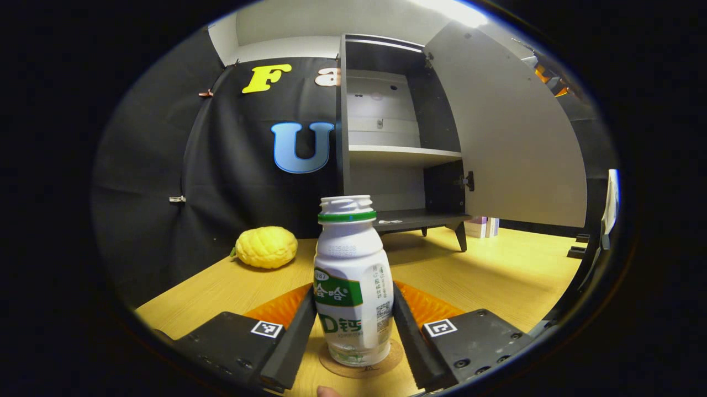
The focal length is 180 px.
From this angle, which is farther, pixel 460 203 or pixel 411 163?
pixel 411 163

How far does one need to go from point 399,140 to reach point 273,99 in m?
0.726

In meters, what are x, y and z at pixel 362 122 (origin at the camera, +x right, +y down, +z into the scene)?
(0.044, -0.376, 0.678)

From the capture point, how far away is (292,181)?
79.6 centimetres

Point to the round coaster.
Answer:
[362,372]

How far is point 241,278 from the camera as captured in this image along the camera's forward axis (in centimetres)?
33.5

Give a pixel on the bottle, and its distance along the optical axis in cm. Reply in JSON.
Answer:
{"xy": [352, 286], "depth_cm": 8.8}

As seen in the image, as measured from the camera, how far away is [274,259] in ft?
1.311

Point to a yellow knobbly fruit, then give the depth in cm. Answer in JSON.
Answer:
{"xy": [266, 247], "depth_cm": 40.0}

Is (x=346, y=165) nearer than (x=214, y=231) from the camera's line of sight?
Yes

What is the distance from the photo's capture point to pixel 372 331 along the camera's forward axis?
0.293ft

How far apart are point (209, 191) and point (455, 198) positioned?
1076 mm

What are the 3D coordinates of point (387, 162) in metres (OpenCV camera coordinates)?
(0.116, -0.141, 0.555)

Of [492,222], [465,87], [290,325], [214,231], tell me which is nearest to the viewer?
[290,325]

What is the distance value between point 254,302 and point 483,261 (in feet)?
1.871

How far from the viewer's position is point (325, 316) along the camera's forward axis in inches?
3.72

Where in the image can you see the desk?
(497, 270)

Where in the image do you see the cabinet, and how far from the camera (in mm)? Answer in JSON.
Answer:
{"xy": [386, 154], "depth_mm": 435}

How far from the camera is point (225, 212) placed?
720mm

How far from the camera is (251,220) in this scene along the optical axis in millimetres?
757

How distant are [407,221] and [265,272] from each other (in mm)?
404

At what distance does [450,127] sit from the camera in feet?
1.572
